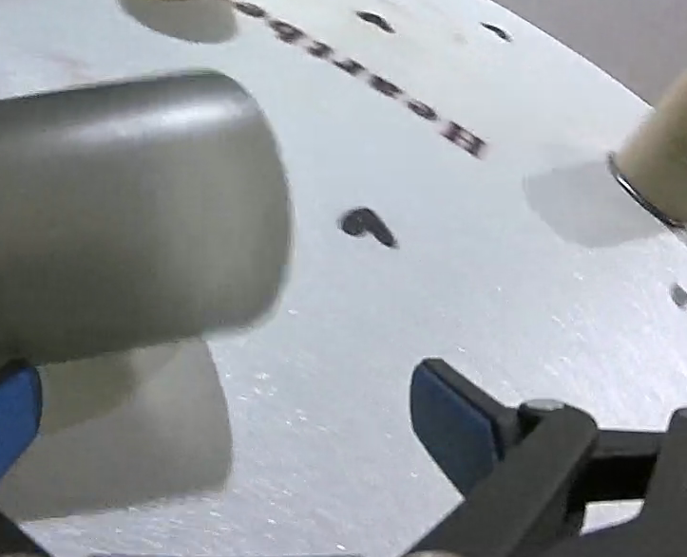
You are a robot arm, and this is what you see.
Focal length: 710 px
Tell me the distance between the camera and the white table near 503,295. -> 29.7 cm
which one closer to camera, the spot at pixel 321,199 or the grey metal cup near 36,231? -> the grey metal cup near 36,231
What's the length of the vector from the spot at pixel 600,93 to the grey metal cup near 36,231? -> 58.2 cm
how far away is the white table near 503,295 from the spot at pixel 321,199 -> 8.7 cm
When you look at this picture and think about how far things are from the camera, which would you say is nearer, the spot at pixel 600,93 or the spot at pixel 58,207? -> the spot at pixel 58,207
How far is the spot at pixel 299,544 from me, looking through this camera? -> 17.5 cm
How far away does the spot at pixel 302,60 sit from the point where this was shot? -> 38.0 cm
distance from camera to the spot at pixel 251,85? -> 33.3 cm
